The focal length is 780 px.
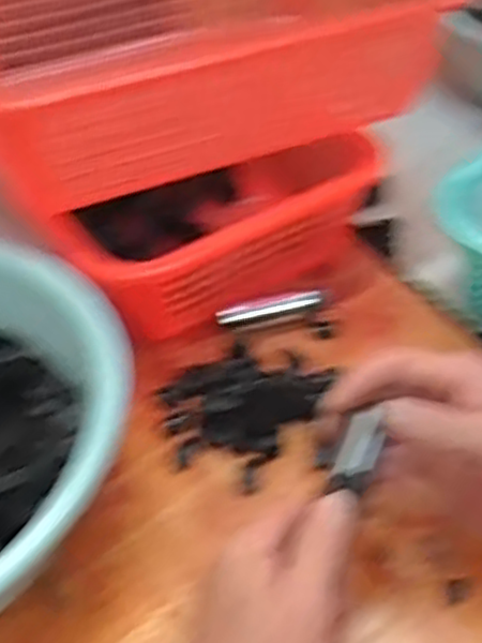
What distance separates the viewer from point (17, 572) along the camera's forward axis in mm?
385

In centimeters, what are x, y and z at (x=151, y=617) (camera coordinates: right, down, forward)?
(-5.0, 16.7, 43.4)

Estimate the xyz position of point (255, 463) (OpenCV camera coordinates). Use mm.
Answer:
(9, 92, 501)

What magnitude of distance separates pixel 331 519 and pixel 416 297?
282 millimetres

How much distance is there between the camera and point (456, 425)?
1.278 ft

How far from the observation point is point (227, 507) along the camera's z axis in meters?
0.484

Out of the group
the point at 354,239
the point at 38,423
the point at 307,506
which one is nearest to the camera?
the point at 307,506

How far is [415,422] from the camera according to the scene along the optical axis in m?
0.394

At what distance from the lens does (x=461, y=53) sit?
0.756 m

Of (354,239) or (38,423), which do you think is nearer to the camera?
(38,423)

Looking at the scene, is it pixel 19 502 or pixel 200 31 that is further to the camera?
pixel 200 31

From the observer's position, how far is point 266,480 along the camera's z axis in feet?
1.620

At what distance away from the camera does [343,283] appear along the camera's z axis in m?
0.620

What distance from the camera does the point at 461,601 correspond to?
43.3cm

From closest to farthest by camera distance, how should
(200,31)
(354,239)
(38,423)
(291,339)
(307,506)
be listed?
1. (307,506)
2. (38,423)
3. (291,339)
4. (354,239)
5. (200,31)

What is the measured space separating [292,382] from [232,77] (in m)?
0.231

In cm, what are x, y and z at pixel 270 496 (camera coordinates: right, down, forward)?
(1.8, 11.0, 48.3)

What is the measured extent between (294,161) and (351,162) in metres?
0.061

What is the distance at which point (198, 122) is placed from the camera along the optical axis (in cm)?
58.8

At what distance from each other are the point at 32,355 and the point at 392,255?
11.99 inches

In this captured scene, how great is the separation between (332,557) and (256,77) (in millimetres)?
376

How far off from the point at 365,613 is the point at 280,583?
10.0 cm

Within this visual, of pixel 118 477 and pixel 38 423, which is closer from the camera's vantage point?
pixel 38 423
